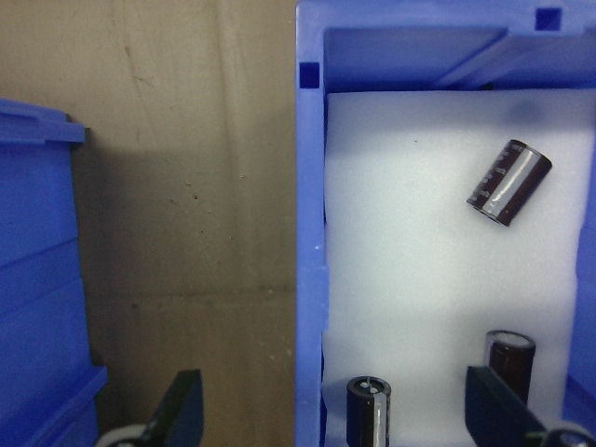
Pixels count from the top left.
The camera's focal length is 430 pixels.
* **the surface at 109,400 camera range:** 35.0 centimeters
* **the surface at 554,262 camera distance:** 28.7 centimeters
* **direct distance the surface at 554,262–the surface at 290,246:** 18.1 centimeters
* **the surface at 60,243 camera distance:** 30.4 centimeters
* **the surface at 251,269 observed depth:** 32.7 centimeters
